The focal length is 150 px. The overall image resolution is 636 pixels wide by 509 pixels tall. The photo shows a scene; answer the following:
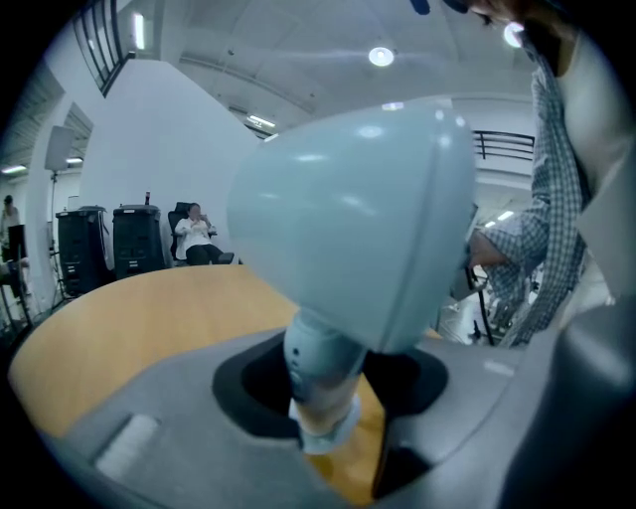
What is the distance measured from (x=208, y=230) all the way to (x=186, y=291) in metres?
1.94

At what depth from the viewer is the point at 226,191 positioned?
2.04m

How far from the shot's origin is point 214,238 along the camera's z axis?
6.685 feet

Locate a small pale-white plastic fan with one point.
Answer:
(349, 229)

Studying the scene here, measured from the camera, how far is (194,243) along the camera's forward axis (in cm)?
149.7

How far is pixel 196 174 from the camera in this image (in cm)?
164.0

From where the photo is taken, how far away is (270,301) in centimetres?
40.4

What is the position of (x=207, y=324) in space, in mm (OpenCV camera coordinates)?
(-248, 154, 255)

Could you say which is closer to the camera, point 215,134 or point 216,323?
point 216,323

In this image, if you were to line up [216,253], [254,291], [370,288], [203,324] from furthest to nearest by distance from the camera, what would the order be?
1. [216,253]
2. [254,291]
3. [203,324]
4. [370,288]

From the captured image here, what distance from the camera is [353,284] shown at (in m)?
0.06

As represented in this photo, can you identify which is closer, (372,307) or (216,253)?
(372,307)

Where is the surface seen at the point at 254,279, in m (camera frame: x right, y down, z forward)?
(-0.256, 0.102, 0.528)

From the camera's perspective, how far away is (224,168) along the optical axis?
75.46 inches

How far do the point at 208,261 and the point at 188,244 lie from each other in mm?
369

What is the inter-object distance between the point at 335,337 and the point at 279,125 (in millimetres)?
6910

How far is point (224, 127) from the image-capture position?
5.543ft
